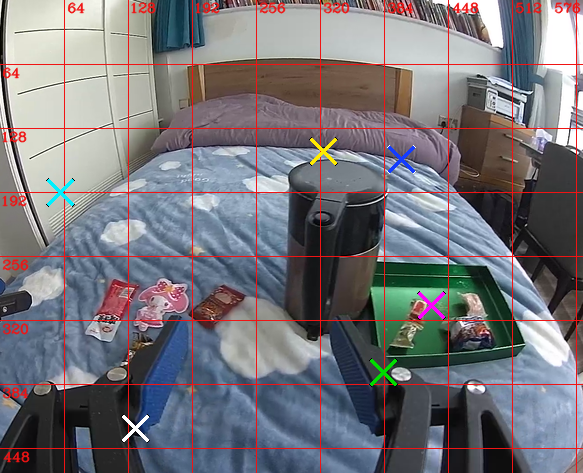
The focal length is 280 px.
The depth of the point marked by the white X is 5.5 centimetres.
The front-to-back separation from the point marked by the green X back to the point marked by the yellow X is 112.0 centimetres.
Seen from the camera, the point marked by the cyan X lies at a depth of 91.7 centimetres.
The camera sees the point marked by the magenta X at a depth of 45.6 centimetres.
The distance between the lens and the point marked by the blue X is 120.8 centimetres.
